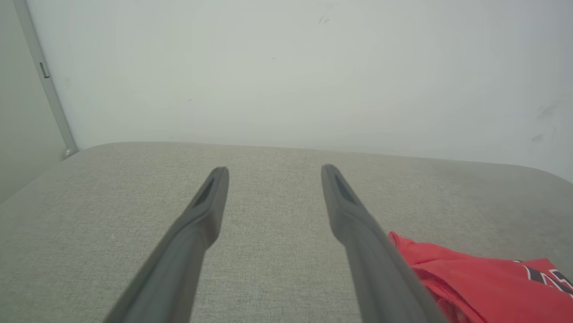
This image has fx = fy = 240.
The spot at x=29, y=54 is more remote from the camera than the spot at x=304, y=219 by 192 mm.
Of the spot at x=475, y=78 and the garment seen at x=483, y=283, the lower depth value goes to the garment seen at x=483, y=283.
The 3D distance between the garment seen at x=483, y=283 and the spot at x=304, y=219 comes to 194 mm.
